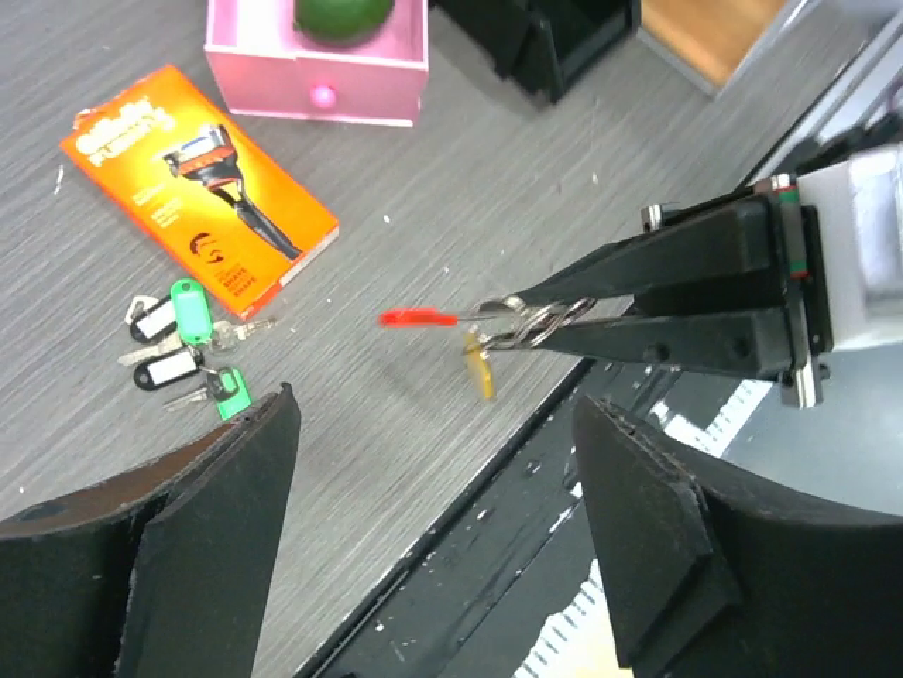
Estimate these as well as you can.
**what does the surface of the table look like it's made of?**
grey wood or wood-effect laminate

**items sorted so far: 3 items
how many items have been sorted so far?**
3 items have been sorted so far.

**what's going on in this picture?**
a robot gripper is holding something with red and yellow parts and twisted metal over a grey wood-grain table, with a razor box, some tagged keys and a pink drawer nearby.

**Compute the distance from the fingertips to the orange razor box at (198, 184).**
12.9 in

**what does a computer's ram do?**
it temporarily holds the data and programs the computer is using so they can be reached quickly.

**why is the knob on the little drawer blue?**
it's not blue, it's pink

